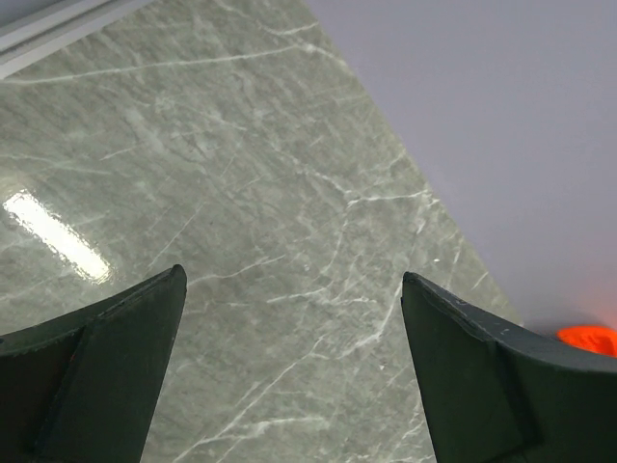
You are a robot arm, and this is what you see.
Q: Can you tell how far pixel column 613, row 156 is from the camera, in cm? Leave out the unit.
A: 44.9
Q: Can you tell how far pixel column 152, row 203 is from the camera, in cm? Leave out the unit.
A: 36.0
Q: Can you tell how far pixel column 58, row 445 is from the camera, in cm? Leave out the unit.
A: 7.7
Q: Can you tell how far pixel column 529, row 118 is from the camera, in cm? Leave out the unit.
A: 47.0
